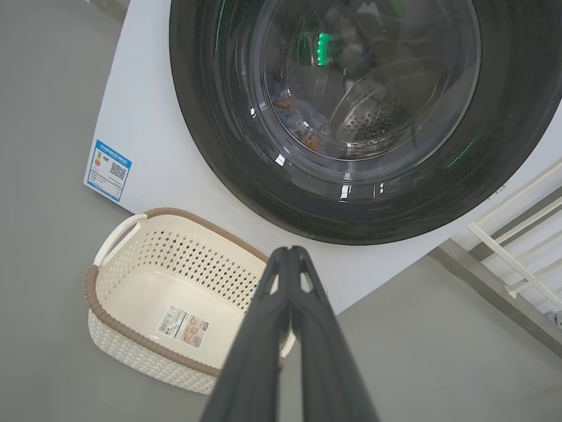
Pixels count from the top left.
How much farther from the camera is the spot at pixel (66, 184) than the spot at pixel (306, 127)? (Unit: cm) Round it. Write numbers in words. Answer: Ten centimetres
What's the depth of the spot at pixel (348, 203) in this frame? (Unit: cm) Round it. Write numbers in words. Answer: Forty-four centimetres
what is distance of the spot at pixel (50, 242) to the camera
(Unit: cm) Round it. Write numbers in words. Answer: Forty-six centimetres
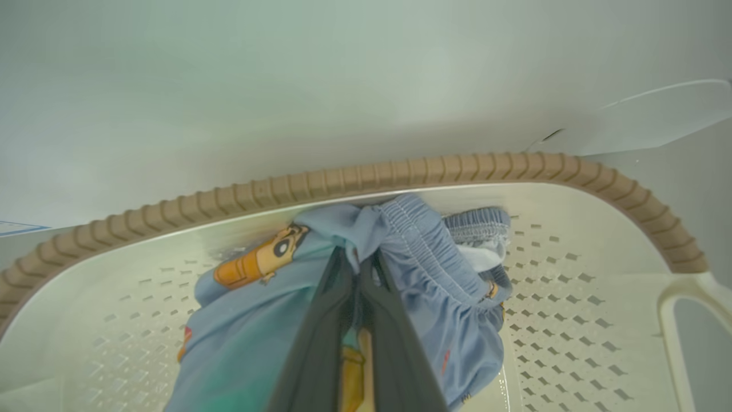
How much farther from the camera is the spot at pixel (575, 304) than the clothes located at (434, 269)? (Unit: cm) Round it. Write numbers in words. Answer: Three centimetres
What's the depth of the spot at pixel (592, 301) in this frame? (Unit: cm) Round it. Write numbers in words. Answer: Thirteen centimetres
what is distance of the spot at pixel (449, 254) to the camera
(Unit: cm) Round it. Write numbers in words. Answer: Eleven centimetres
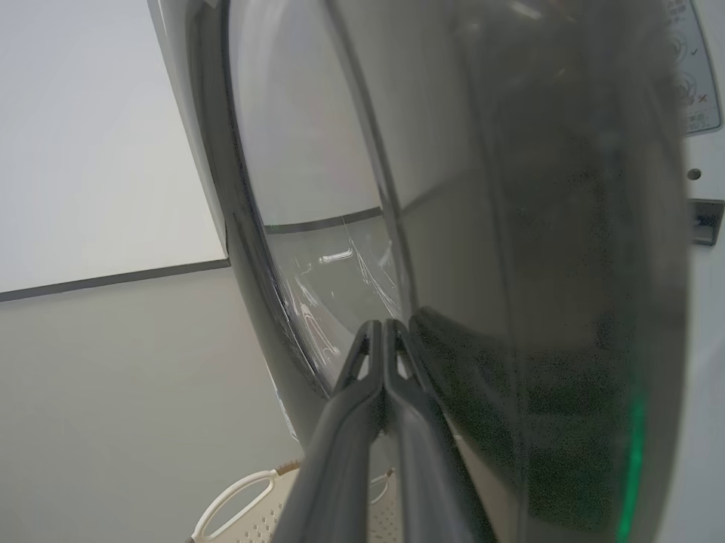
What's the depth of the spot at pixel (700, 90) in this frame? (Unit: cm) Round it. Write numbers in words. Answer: Fourteen centimetres
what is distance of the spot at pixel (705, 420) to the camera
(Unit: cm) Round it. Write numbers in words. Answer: Seventeen centimetres
